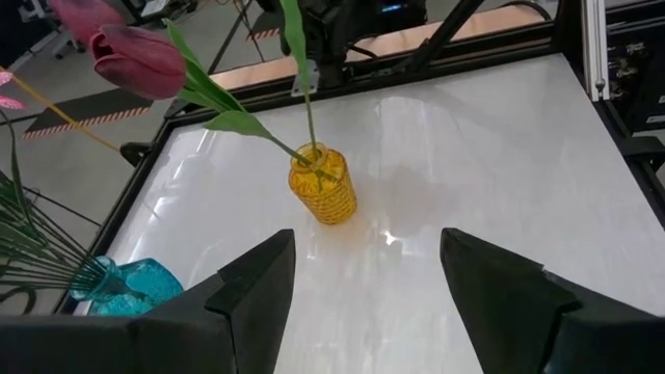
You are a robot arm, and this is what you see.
how far away is the yellow vase at 319,180 from the camera in this shot
Use a full sentence.
Relative to the camera, the yellow vase at 319,180 sits at a depth of 0.380 m.
The yellow vase at 319,180 width? Use a full sentence.
Edge to edge, the yellow vase at 319,180 spans 0.067 m.
Let me check the distance from the yellow vase at 319,180 to the dark magenta tulip bud at 139,61. Use a full sentence.
As the crow flies, the yellow vase at 319,180 to the dark magenta tulip bud at 139,61 is 0.230 m.
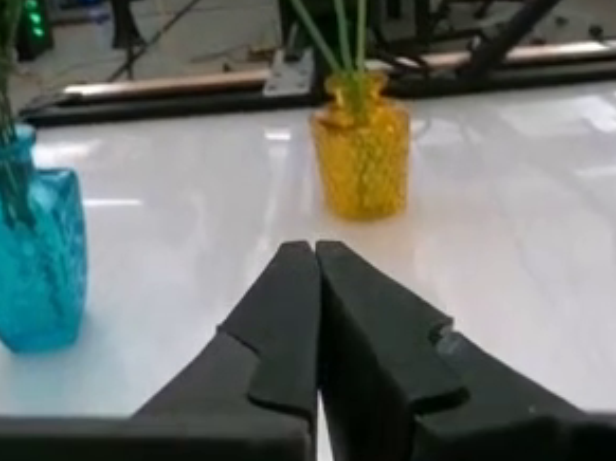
how far away is the yellow vase at 358,127 from the camera in this shot
Use a full sentence.
Relative to the camera, the yellow vase at 358,127 sits at a depth of 0.495 m.
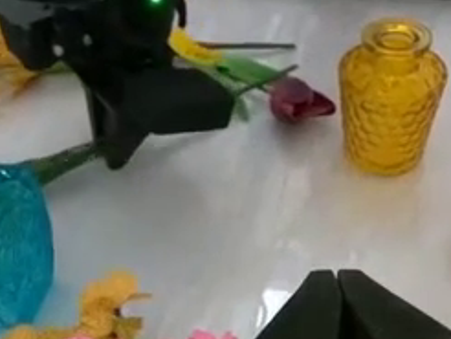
how far away is the amber vase at 393,72 from the camera in this shot
Use a full sentence.
Relative to the camera, the amber vase at 393,72 sits at a depth of 0.388 m.
